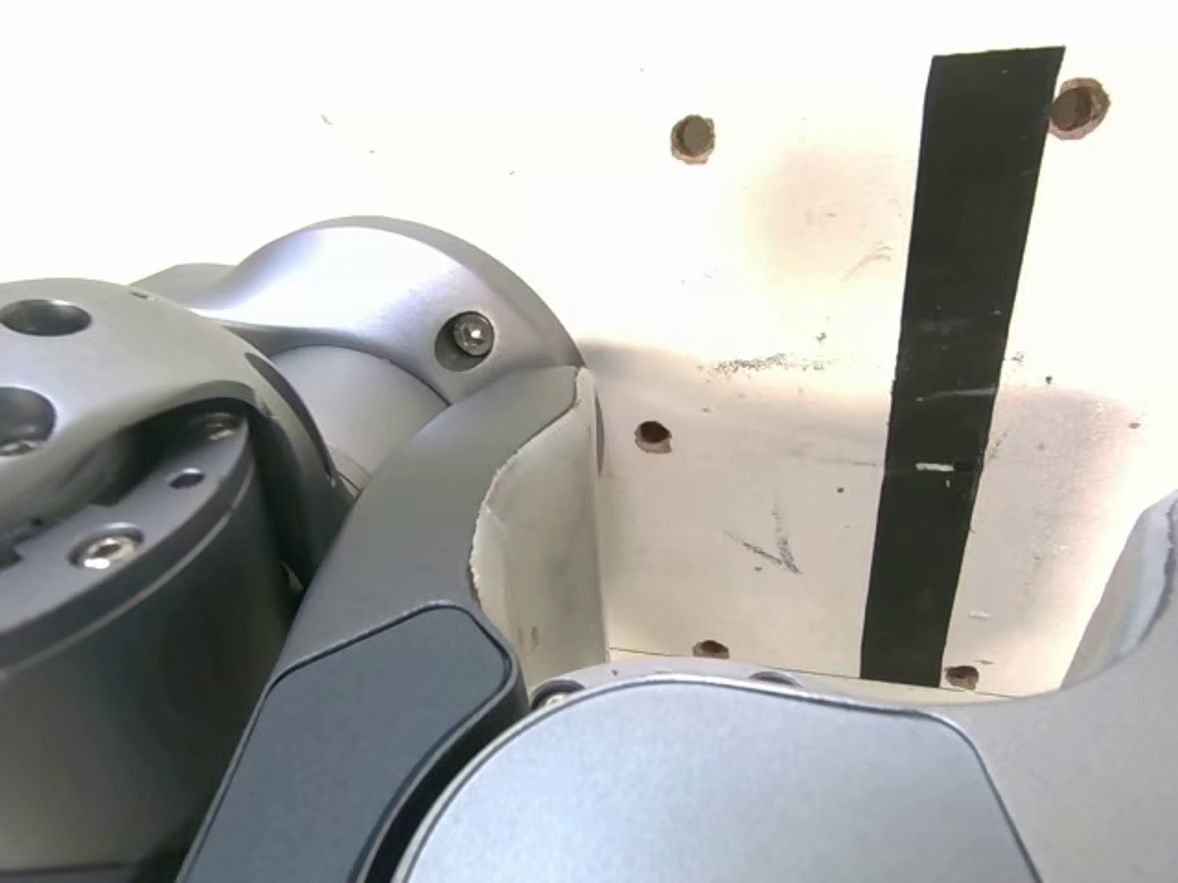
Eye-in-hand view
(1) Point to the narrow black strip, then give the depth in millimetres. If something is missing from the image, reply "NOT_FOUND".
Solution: (954, 368), 146 millimetres
